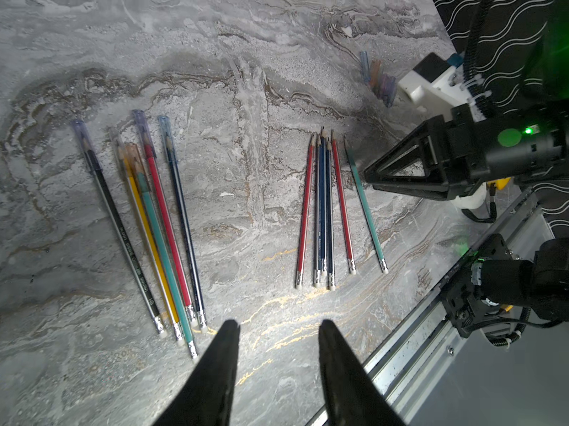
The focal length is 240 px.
[request] In three-dimensional space, how far apart are the point at x=489, y=324 and the point at x=102, y=98? Use cm.
[reply] 58
[request] More than 10 centimetres between the camera and the point at x=136, y=82? Write 1 for yes and 0 for no.
[reply] 1
[request] For the log: distance between the point at x=331, y=272 and the point at x=421, y=24? Use cm.
[reply] 51
